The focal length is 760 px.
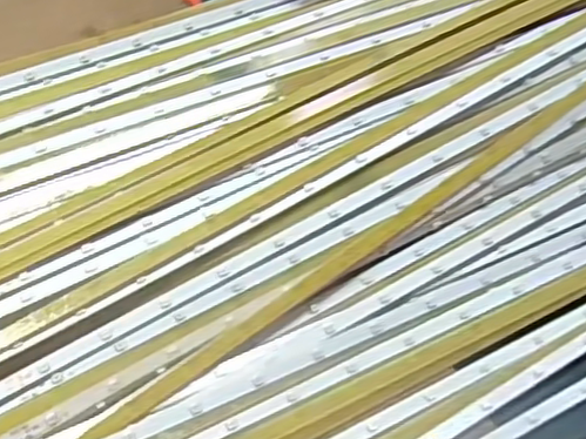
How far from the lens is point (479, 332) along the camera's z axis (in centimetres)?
31.6

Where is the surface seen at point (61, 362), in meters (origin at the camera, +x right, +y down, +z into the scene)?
(-0.082, 0.051, 0.261)

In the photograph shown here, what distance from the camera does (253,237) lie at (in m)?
0.297

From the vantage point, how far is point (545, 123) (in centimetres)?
35.2

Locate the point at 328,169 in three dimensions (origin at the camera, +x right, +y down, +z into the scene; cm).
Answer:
(1.1, -2.0, 31.3)

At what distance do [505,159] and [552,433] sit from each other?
10.8 centimetres

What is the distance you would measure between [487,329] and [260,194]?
0.099 metres

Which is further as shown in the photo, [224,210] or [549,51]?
[549,51]

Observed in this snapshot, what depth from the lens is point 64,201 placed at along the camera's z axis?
0.275 meters

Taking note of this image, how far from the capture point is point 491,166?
13.38 inches

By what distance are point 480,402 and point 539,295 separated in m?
0.052

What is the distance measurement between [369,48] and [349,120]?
3.8 centimetres

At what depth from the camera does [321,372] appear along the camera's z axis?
291 millimetres

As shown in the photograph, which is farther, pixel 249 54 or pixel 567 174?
pixel 567 174

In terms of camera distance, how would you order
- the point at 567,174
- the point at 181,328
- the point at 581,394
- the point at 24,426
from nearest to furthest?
the point at 24,426, the point at 181,328, the point at 581,394, the point at 567,174

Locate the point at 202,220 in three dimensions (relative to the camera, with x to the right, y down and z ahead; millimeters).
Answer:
(-35, 0, 290)

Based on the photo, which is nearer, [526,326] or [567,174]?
[526,326]

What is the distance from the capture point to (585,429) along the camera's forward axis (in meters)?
0.310

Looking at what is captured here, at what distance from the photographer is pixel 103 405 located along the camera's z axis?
263mm

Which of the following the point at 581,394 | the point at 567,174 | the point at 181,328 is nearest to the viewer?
the point at 181,328

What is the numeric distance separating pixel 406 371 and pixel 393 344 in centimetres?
1.1

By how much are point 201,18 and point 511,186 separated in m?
0.148

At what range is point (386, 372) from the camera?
0.976ft
